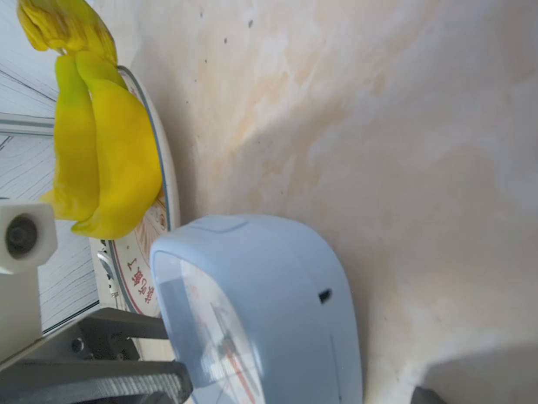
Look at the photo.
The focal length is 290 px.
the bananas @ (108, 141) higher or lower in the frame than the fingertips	higher
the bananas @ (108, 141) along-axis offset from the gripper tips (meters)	0.119
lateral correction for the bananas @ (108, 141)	left
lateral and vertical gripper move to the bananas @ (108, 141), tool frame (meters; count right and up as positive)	(-0.116, 0.052)
